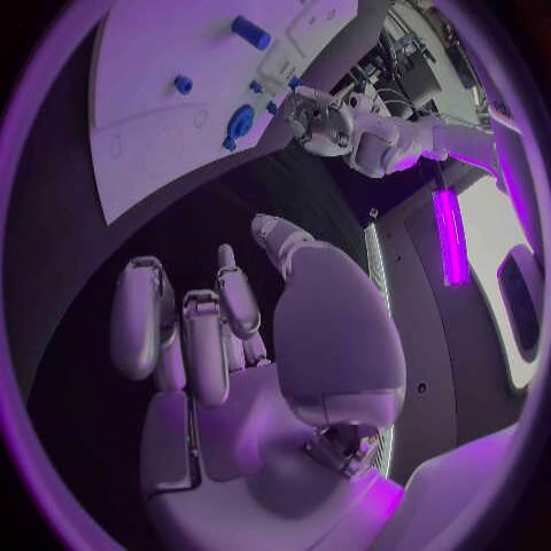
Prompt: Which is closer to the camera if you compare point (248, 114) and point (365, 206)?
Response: Point (248, 114), by the look of it.

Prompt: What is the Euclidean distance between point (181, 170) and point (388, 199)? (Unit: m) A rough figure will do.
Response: Straight line: 3.47 m.

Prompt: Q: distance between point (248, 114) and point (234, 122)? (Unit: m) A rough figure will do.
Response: Straight line: 0.03 m.

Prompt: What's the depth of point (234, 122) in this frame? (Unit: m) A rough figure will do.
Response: Looks like 0.21 m.

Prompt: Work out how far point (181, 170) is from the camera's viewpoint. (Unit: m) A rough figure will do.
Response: Approximately 0.20 m.

